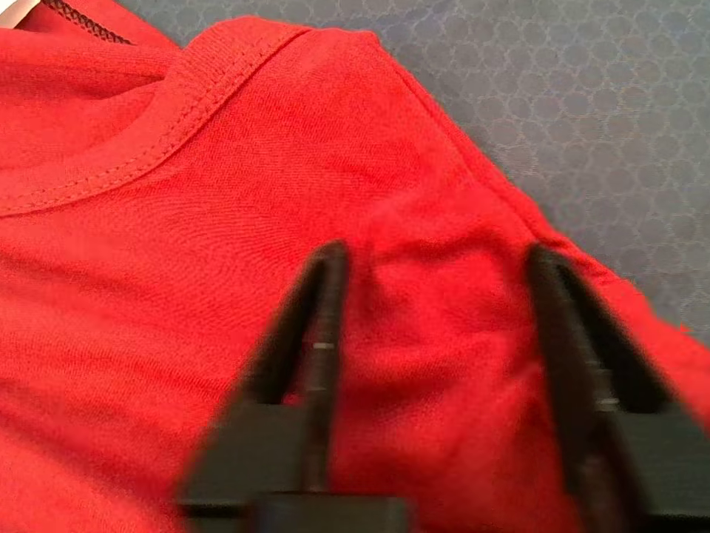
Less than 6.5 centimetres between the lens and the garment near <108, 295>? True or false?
False

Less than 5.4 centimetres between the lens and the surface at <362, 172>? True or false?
False

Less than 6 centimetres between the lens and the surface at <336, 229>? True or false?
False

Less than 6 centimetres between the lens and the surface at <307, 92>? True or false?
False

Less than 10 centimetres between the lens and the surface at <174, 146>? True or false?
False

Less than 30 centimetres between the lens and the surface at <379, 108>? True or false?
True

